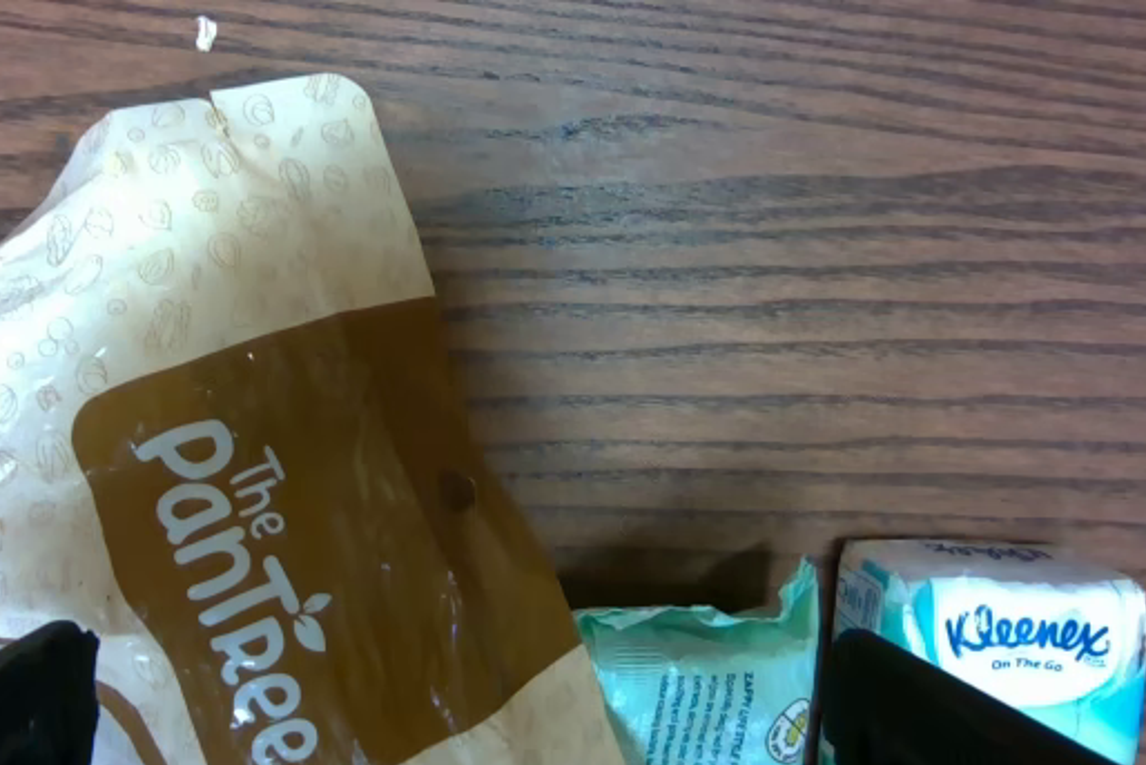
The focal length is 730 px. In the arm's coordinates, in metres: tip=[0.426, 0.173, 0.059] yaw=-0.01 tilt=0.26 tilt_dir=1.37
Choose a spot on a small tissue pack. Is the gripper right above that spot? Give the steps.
Small tissue pack: pixel (986, 636)
Spot straight below the gripper: (469, 585)
Error right in the picture ≈ 0.099 m
Error up in the picture ≈ -0.018 m
Picture right, in the arm's axes = (cos(yaw), sin(yaw)) = (cos(-0.01), sin(-0.01)) = (1.000, -0.010)
Picture up, in the arm's axes = (-sin(yaw), cos(yaw)) = (0.010, 1.000)
Move = error right × picture right + error up × picture up = 0.099 × (1.000, -0.010) + (-0.018) × (0.010, 1.000) = (0.099, -0.019) m
Goal = tip + move = (0.426, 0.173) + (0.099, -0.019) = (0.525, 0.154) m
Length of the move = √(0.099² + (-0.019)²) = 0.101 m
Lined up (within 0.02 m)? 0.101 ≥ 0.02, so no
